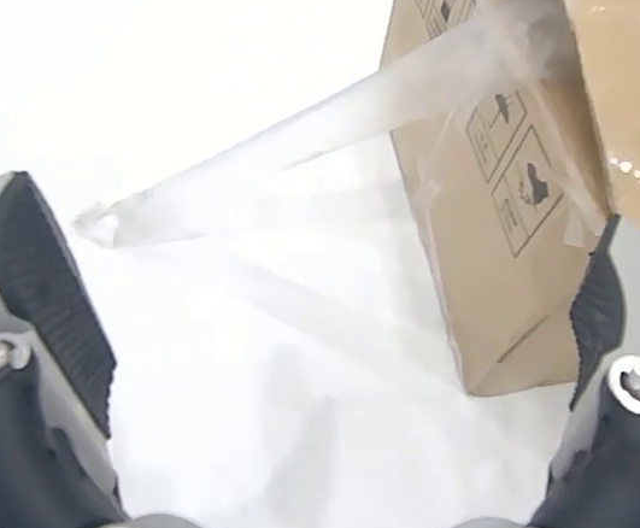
Question: quick check: pixel (457, 4) or pixel (251, 207) closer to cam?
Answer: Pixel (457, 4).

Question: what is distance of pixel (388, 206) to the camera
Answer: ~37.5 centimeters.

Question: How much distance lies between pixel (37, 382) and pixel (457, 4), point to point?
Answer: ~25.2 centimeters.

Question: If I'm looking through this camera, how far away is pixel (165, 224)?
Answer: ~35.2 centimeters.

